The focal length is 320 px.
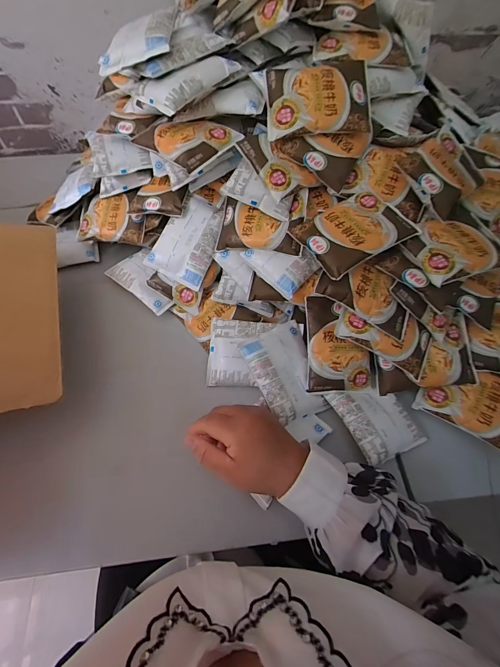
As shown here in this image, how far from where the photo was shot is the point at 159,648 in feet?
0.738

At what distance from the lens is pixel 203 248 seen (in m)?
0.473

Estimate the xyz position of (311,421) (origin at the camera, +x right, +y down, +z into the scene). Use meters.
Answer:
(0.081, 0.117, 0.420)

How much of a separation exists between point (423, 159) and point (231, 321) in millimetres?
323

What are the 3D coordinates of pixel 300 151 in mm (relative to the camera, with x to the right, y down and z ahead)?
(67, -240, 417)

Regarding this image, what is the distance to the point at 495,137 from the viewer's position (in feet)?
1.633

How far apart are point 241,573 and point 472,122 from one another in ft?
2.282

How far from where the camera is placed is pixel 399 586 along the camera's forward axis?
30.1 centimetres

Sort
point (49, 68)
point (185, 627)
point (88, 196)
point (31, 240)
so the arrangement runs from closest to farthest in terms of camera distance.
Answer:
1. point (185, 627)
2. point (31, 240)
3. point (88, 196)
4. point (49, 68)

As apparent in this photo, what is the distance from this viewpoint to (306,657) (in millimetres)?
228

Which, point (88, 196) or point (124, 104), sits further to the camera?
point (88, 196)

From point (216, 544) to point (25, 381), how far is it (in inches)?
11.83

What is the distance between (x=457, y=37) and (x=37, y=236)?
89.1 centimetres

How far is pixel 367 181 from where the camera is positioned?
0.434 m

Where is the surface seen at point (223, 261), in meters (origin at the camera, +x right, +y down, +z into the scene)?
(-0.039, -0.105, 0.465)

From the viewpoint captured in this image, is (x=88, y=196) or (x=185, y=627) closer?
(x=185, y=627)

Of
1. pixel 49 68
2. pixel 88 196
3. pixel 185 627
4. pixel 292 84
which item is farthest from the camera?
pixel 49 68

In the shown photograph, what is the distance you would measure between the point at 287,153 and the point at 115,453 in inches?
18.22

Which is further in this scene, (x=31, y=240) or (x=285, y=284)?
(x=31, y=240)

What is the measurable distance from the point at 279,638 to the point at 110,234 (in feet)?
1.795

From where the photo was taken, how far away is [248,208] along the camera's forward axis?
1.453ft

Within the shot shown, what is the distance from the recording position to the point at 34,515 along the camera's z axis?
0.385 m

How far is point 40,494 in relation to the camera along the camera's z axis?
0.394 metres
